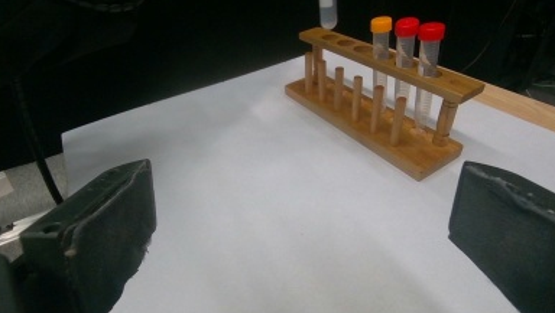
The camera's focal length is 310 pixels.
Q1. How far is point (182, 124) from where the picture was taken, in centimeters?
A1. 43.4

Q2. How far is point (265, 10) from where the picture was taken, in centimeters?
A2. 110.3

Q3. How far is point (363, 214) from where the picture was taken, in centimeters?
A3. 29.1

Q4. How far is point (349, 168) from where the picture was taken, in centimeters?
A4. 34.1

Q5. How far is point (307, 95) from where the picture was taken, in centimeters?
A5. 43.8

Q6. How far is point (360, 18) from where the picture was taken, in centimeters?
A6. 143.8

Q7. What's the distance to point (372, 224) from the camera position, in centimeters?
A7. 28.2

